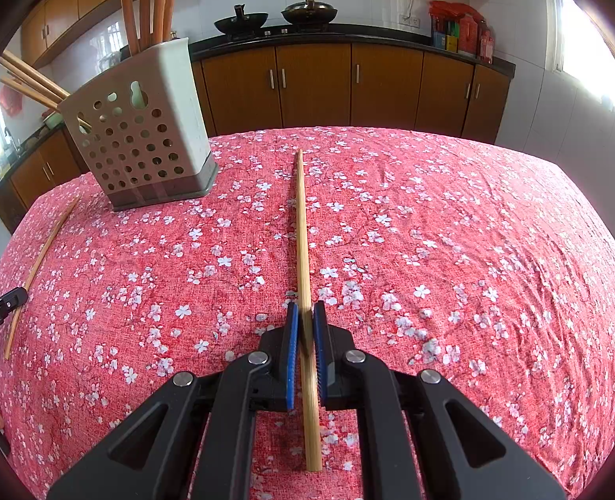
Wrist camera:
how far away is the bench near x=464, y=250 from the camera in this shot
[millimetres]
157 millimetres

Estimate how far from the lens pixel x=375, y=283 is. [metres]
0.144 metres

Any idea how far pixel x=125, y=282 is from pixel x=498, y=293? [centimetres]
27.5 centimetres

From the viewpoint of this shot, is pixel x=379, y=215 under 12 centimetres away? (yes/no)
no

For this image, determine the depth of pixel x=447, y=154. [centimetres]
25.8 centimetres

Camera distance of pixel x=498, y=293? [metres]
0.130 metres

